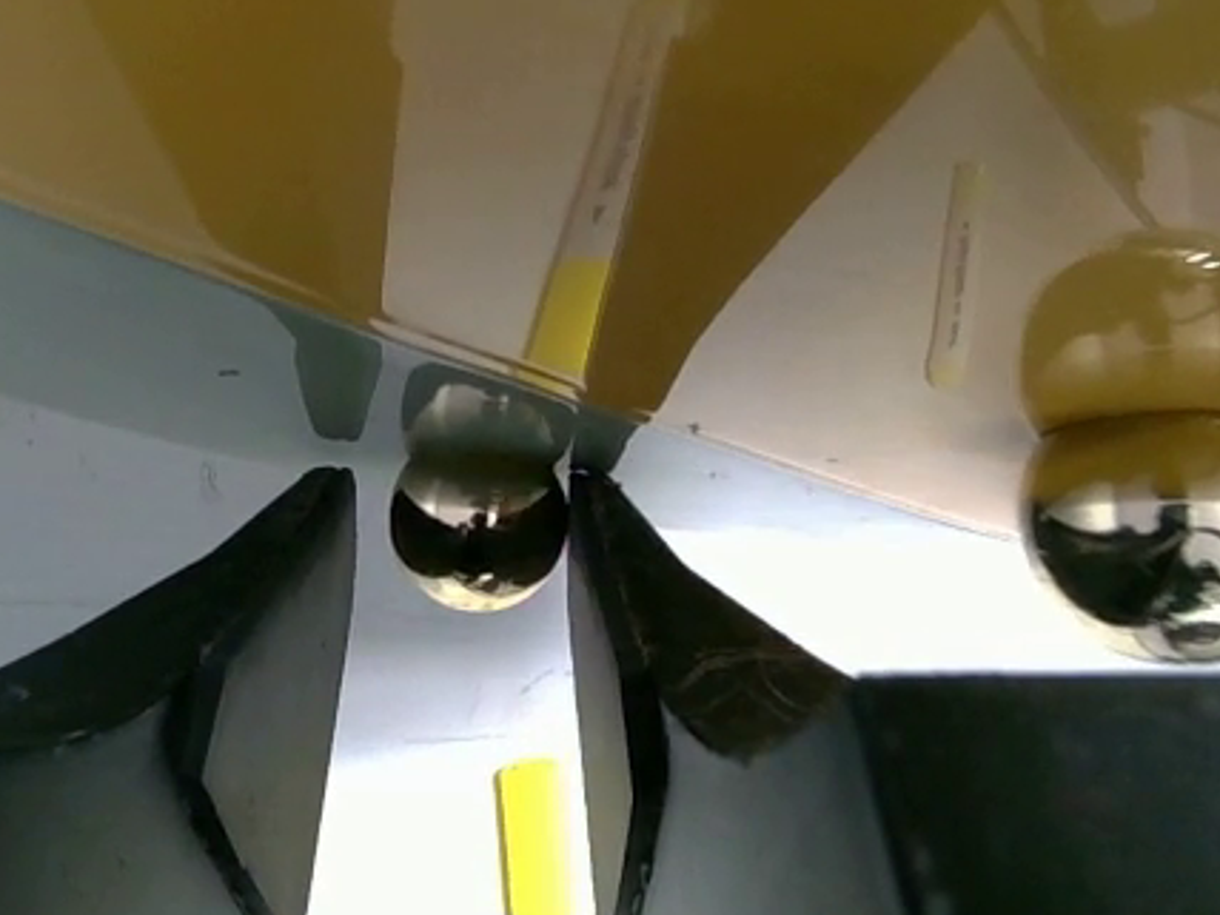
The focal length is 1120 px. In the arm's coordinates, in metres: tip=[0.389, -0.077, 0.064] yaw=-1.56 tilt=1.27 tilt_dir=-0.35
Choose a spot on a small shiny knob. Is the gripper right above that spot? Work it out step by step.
Small shiny knob: at (477, 503)
Spot straight below the gripper: (457, 495)
Offset right in the picture ≈ -0.005 m
Offset up in the picture ≈ -0.002 m
Picture right, in the arm's axes = (cos(yaw), sin(yaw)) = (cos(-1.56), sin(-1.56)) = (0.011, -1.000)
Picture up, in the arm's axes = (-sin(yaw), cos(yaw)) = (1.000, 0.011)
Move = offset right · picture right + offset up · picture up = -0.005 · (0.011, -1.000) + (-0.002) · (1.000, 0.011) = (-0.002, 0.005) m
New position = tip + move = (0.389, -0.077) + (-0.002, 0.005) = (0.387, -0.072) m
Length of the move = √((-0.002)² + 0.005²) = 0.005 m
Lined up (within 0.02 m)? 0.005 < 0.02, so yes
